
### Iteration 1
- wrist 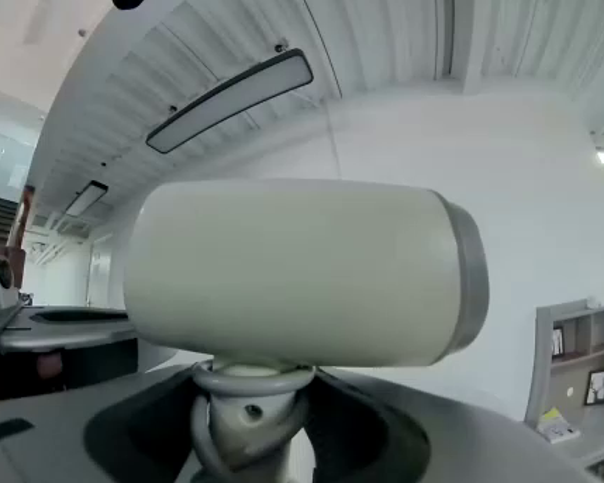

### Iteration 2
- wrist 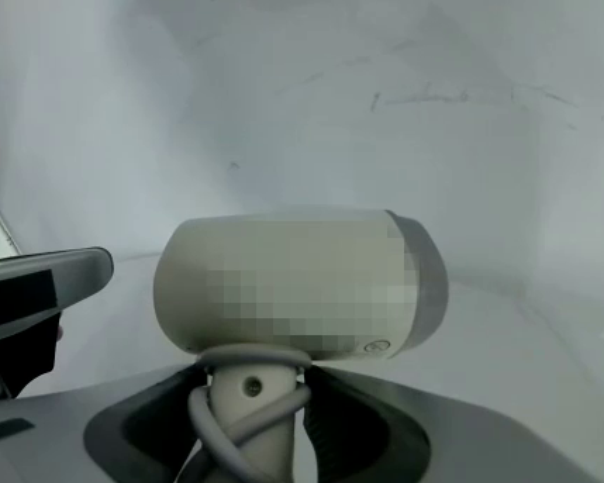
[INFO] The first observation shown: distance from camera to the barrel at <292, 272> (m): 0.06
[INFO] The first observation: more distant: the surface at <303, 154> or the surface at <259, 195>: surface at <303, 154>
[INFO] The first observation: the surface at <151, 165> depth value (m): 1.82
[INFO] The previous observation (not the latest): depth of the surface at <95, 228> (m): 2.52
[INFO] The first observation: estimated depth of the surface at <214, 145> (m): 1.75
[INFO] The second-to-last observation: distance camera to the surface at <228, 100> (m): 1.01
